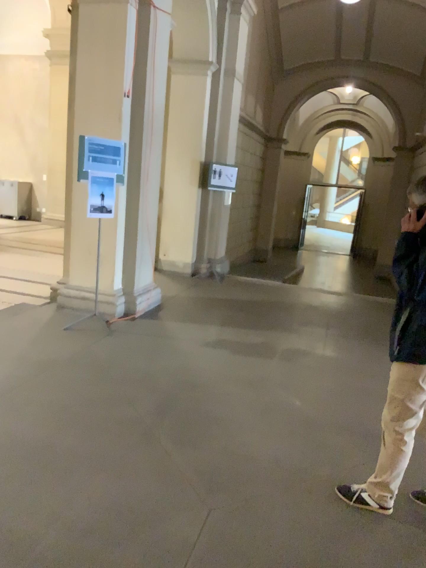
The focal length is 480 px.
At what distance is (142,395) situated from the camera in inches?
134

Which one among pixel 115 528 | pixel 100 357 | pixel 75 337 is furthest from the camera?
pixel 75 337

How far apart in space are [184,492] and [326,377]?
6.53ft

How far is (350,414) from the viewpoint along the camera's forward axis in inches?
134

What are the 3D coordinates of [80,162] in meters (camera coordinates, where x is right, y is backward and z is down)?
(-1.21, -4.31, -1.09)

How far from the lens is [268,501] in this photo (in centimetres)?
238

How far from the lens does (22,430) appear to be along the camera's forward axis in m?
2.81

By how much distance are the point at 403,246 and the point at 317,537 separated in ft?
4.51

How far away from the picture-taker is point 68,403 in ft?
10.4

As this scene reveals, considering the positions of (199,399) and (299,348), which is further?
(299,348)

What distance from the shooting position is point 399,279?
2115 mm

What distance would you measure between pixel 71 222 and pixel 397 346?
3.41 m

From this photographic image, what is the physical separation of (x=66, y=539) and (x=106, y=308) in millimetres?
3103

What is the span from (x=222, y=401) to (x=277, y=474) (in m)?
0.88

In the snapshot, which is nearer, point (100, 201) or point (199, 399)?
point (199, 399)

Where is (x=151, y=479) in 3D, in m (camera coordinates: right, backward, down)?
(-0.33, -2.47, 1.02)

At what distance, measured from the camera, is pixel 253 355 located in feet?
14.5

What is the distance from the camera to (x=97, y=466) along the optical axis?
253cm

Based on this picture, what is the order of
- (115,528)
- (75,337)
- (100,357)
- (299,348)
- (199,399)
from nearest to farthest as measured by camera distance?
(115,528) → (199,399) → (100,357) → (75,337) → (299,348)

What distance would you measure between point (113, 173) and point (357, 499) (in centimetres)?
343

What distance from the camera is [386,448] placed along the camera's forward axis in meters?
2.28

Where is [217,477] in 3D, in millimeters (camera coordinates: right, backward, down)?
(19, -2543, 1038)

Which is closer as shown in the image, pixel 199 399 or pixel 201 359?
pixel 199 399
